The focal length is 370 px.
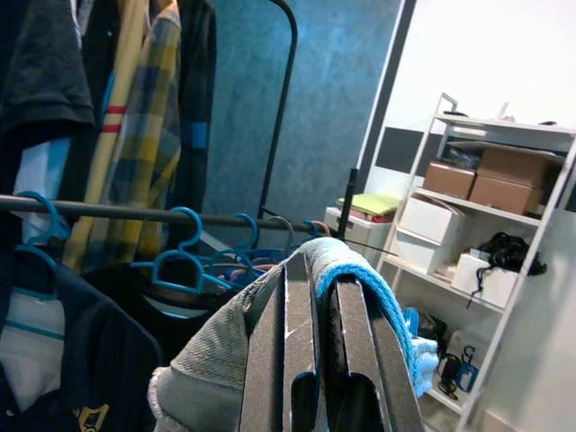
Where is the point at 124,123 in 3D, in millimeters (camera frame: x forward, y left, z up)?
(551, 252, 137)

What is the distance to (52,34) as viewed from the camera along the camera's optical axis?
45.1 centimetres

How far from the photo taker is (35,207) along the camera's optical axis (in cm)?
42.3

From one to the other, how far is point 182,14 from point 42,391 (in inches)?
23.85

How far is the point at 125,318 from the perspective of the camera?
1.408ft

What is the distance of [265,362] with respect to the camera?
69 mm

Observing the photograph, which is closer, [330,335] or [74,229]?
[330,335]

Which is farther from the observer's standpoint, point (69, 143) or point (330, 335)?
point (69, 143)

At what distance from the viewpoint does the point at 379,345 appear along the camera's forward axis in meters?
0.073

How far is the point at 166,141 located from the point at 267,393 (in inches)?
23.39

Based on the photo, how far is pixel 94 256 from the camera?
57.3 cm

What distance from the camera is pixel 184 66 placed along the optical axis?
0.642 m

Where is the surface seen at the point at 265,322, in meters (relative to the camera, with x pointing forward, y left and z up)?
(0.078, 0.005, -0.023)

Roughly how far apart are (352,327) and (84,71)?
1.742 ft

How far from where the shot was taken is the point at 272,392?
6.4 cm

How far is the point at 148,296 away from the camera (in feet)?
1.828

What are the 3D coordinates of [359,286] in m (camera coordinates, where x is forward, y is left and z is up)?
(0.083, -0.016, -0.017)

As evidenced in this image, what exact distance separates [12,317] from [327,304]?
1.644ft

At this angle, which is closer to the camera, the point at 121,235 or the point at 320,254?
the point at 320,254

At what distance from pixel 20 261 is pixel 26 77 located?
217 millimetres

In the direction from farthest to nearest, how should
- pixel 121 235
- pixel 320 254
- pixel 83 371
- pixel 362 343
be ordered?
pixel 121 235 → pixel 83 371 → pixel 320 254 → pixel 362 343

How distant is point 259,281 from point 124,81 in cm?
54.3

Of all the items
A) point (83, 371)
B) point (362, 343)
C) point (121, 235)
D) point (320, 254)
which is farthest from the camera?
point (121, 235)
